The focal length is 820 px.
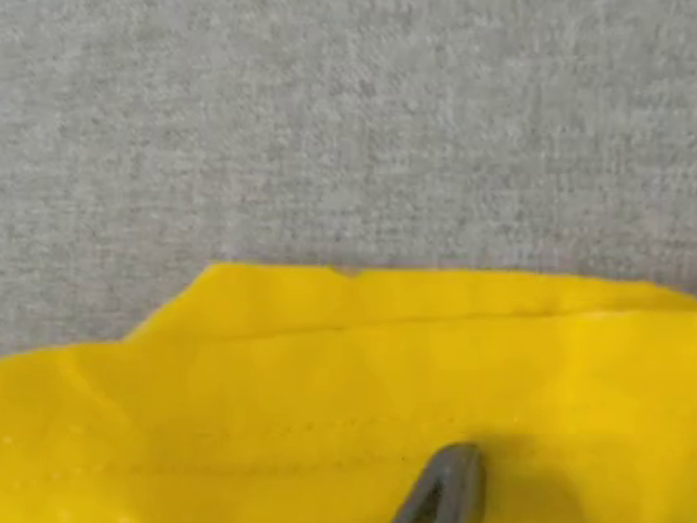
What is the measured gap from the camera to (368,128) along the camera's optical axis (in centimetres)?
13.1

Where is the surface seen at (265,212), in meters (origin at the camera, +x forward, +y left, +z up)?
(0.139, 0.012, 0.007)

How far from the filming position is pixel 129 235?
15.6cm

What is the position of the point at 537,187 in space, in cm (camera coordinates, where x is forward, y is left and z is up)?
(11.3, -2.6, 1.0)

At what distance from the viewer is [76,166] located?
166mm

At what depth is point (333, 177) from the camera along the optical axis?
133mm

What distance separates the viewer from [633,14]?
10.9 cm

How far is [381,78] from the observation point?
13.1 centimetres

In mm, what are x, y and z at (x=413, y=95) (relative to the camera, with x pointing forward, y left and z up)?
(127, -10, 25)

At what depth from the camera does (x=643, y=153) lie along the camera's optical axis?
0.344 ft

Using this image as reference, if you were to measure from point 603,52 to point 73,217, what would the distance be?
0.100 meters

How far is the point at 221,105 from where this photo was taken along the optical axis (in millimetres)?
149

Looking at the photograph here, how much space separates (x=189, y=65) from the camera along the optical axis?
15.4 centimetres
